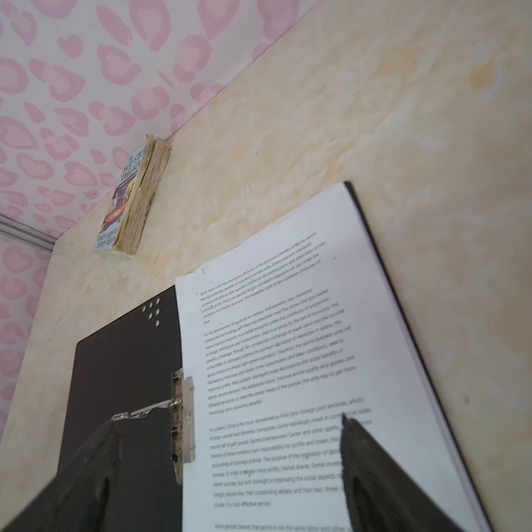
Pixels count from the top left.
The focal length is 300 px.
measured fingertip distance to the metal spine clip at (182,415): 22.9 cm
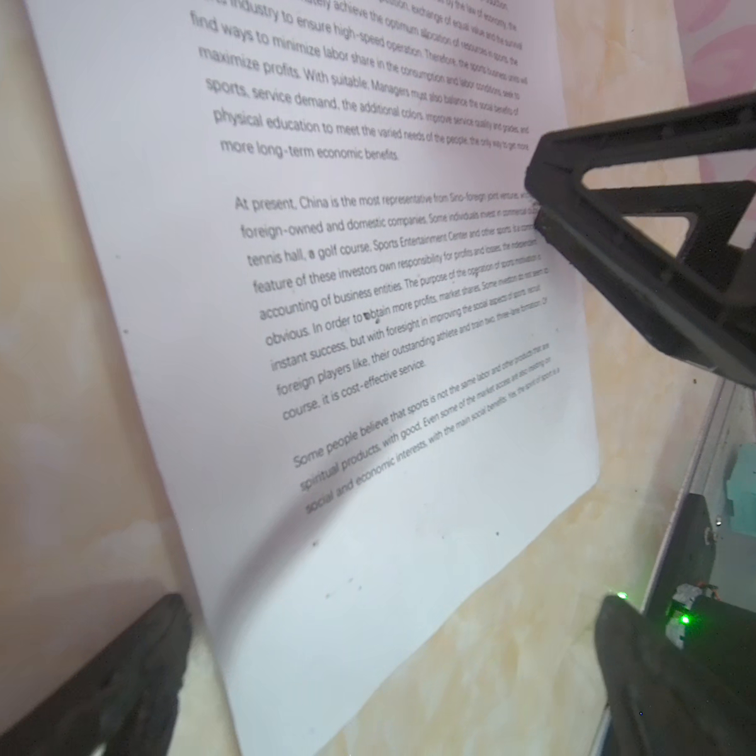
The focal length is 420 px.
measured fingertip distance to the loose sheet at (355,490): 4.1 cm
